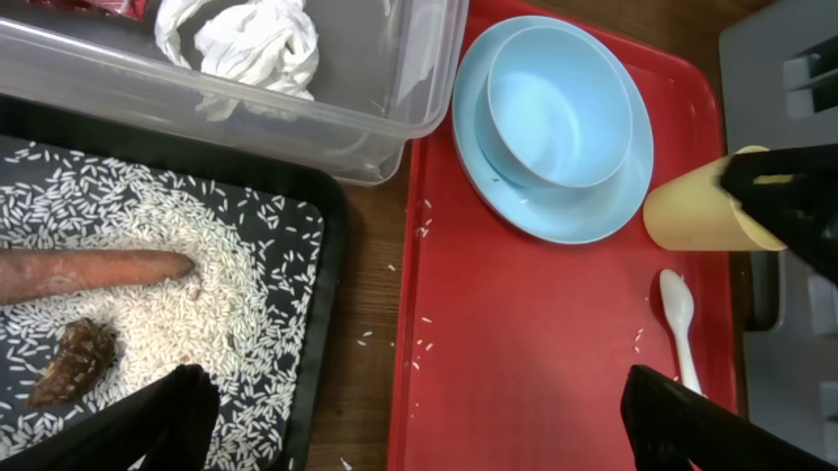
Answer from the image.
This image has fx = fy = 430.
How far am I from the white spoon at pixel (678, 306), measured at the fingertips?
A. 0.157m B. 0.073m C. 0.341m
C
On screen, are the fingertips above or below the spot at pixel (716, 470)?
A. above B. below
A
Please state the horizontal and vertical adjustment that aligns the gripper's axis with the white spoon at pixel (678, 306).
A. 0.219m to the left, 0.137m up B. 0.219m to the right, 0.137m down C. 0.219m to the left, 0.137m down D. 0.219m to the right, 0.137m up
B
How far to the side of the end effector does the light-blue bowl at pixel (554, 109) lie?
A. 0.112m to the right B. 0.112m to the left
A
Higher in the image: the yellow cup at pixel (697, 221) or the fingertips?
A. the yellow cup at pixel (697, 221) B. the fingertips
A
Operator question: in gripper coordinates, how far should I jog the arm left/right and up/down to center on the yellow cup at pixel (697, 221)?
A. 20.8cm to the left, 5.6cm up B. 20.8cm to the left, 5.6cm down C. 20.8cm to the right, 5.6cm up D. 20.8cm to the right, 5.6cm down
D
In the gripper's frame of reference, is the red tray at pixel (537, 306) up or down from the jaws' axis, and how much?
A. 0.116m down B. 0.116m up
A
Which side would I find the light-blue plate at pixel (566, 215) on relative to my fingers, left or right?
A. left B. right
B
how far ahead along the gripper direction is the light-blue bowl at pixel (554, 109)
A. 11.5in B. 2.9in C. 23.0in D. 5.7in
A
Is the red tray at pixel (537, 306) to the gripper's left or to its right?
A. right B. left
A
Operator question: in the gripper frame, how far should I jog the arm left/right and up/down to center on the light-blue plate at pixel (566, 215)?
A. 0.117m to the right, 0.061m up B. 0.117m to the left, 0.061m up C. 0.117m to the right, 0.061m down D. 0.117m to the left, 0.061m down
C
